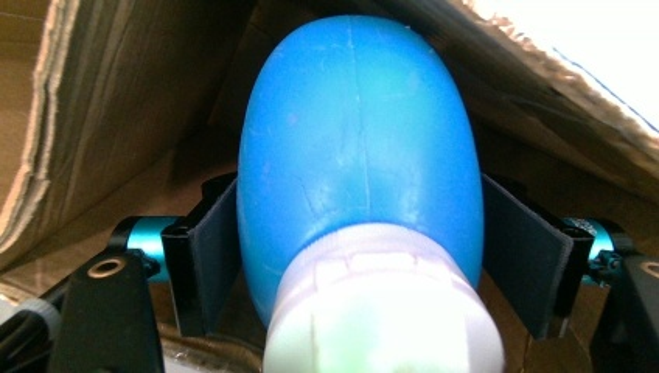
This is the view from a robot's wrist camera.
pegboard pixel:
pegboard not found
